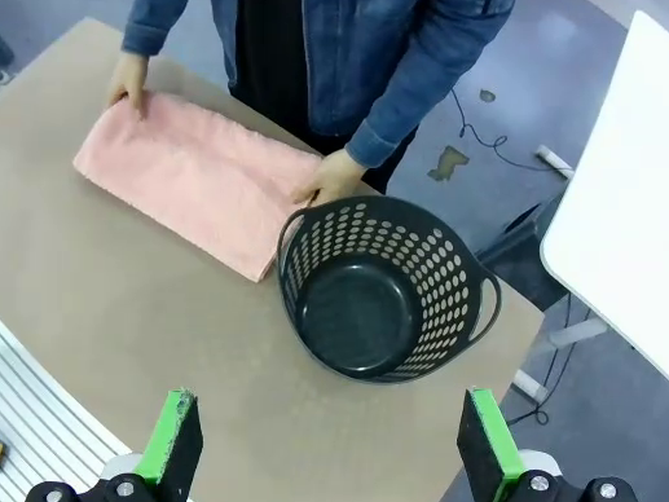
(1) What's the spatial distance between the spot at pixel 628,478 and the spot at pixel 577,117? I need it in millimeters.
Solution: approx. 1784 millimeters
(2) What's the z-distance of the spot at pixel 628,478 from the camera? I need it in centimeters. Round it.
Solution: approx. 155 centimeters
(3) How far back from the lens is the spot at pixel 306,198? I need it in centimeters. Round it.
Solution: approx. 78 centimeters
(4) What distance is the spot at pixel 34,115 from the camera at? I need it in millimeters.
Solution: approx. 812 millimeters
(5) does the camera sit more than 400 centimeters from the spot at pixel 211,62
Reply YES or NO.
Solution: NO
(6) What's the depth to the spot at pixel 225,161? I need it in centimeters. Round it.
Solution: approx. 78 centimeters
